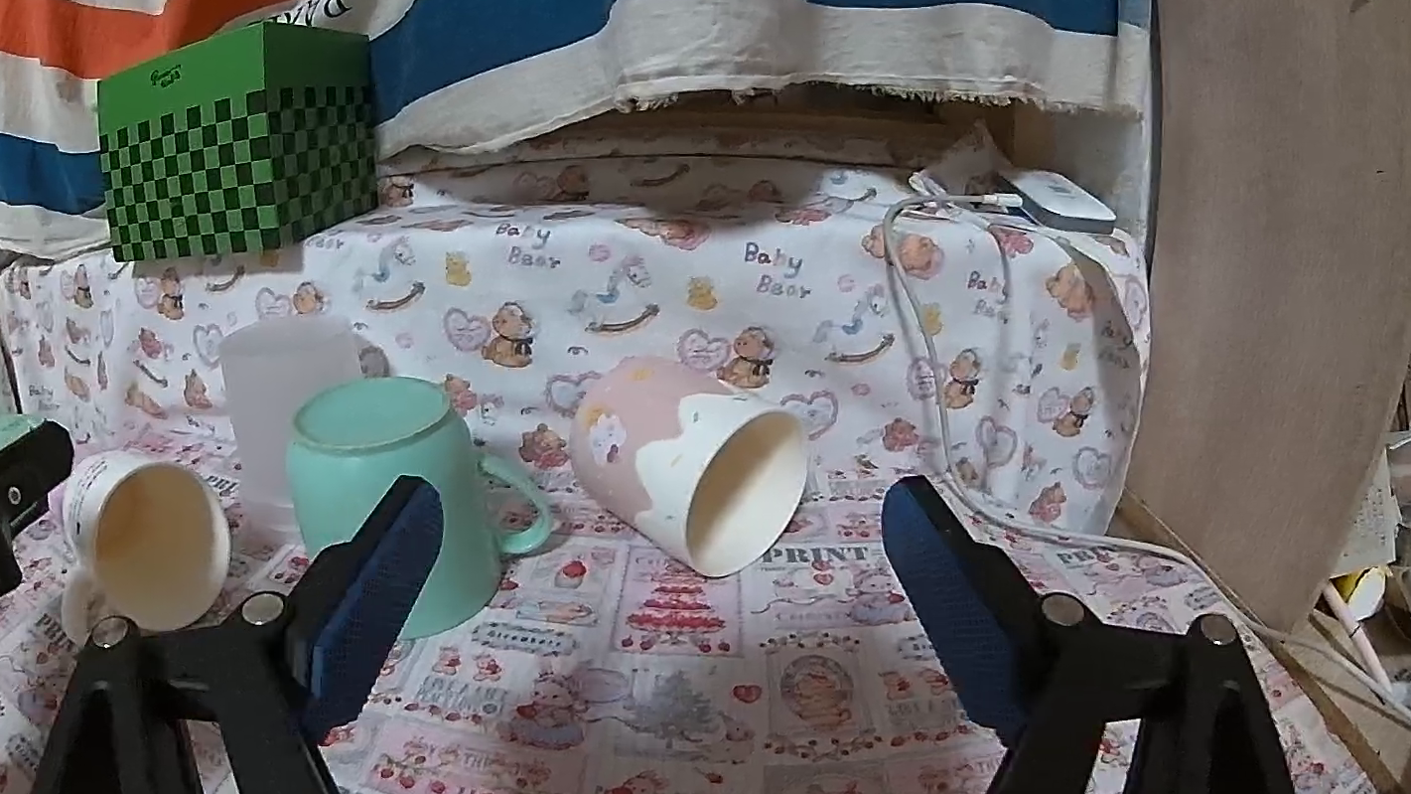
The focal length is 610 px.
<question>Two claims: the teal mug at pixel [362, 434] is to the left of the pink cup, or the teal mug is to the right of the pink cup, from the camera's view. Which direction appears in the false claim: left or right?</question>
<answer>right</answer>
<question>In the camera view, does sliding the pink cup toward the teal mug mean moving it right or left?</question>
<answer>left</answer>
